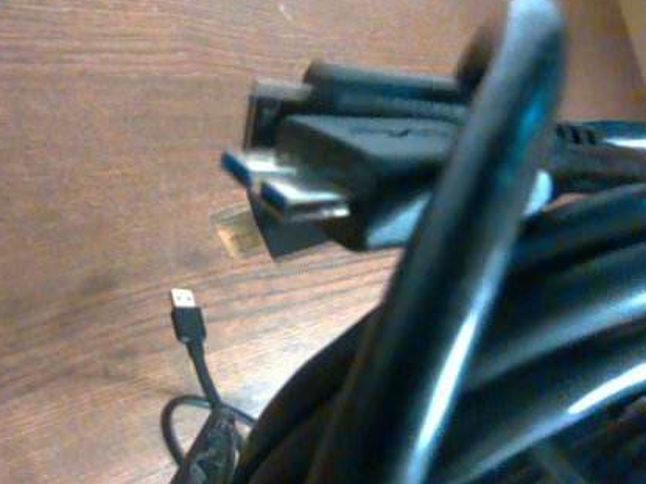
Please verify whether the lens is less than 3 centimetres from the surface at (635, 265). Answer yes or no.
no
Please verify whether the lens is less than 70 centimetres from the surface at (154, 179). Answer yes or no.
yes
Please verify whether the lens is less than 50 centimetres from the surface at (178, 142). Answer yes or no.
yes
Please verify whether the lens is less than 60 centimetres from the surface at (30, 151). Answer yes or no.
yes
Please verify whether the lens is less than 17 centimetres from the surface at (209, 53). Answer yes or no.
no
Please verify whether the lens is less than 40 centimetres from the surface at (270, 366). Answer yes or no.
yes
